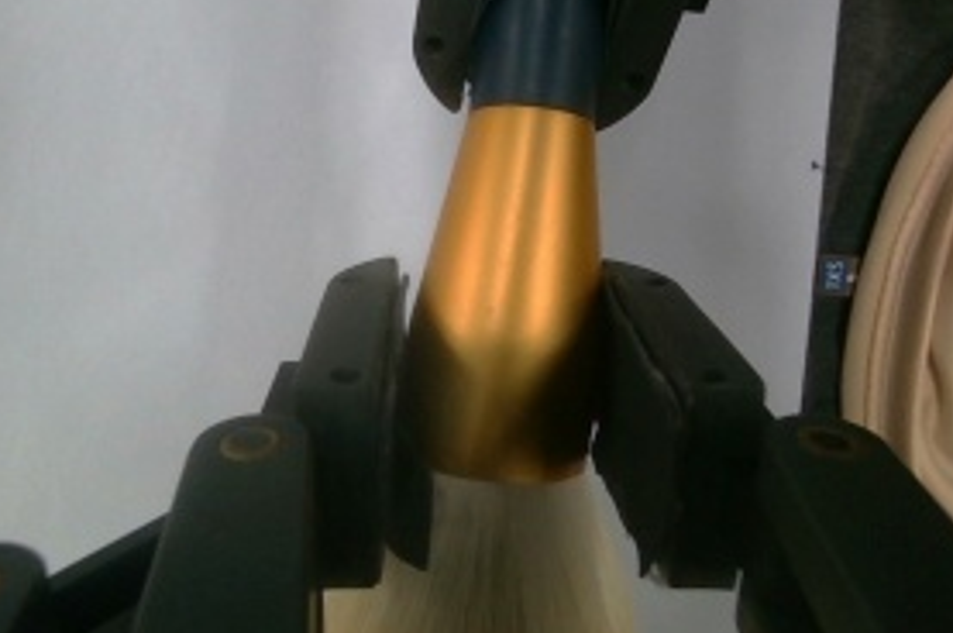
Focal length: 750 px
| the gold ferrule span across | 2cm. |
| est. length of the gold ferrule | 4cm. |
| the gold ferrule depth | 8cm. |
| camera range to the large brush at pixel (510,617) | 8cm. |
